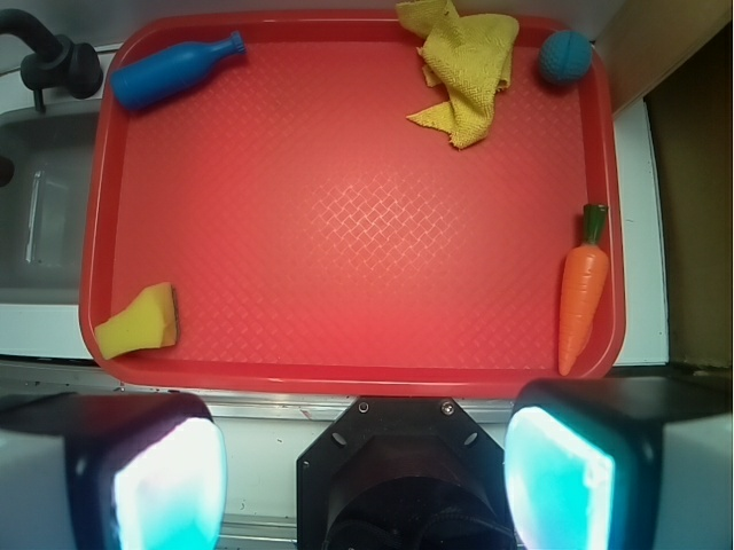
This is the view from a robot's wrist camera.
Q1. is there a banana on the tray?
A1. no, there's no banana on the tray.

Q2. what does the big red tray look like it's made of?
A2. it looks like it's made of plastic.

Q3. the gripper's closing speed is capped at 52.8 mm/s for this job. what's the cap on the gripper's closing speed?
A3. the closing speed is capped at 52.8 mm/s.

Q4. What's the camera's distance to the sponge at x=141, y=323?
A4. approximately 270 millimetres

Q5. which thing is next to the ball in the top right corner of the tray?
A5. the yellow cloth

